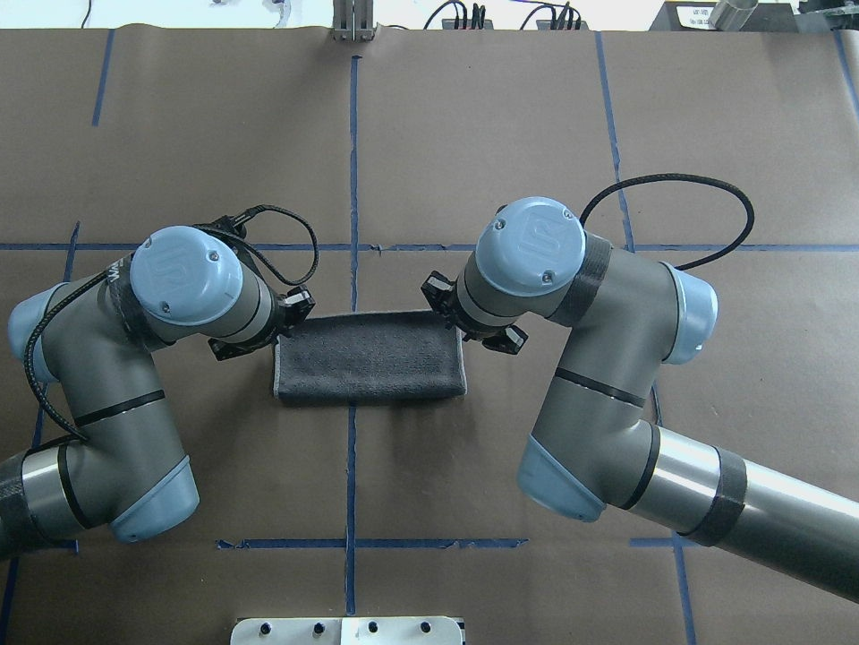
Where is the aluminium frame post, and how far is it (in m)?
(352, 21), 0.992 m
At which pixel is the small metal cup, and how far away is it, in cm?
(727, 15), 107.6 cm
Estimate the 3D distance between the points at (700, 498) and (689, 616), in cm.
34.9
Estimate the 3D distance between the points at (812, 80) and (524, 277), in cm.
88.3
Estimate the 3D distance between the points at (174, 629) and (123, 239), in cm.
51.9
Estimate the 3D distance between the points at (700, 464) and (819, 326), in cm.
52.7
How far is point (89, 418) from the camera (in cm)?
50.2
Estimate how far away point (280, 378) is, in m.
0.82
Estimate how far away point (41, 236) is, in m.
0.90
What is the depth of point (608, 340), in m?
0.50
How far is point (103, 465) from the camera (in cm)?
49.8
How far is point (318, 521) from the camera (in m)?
0.76
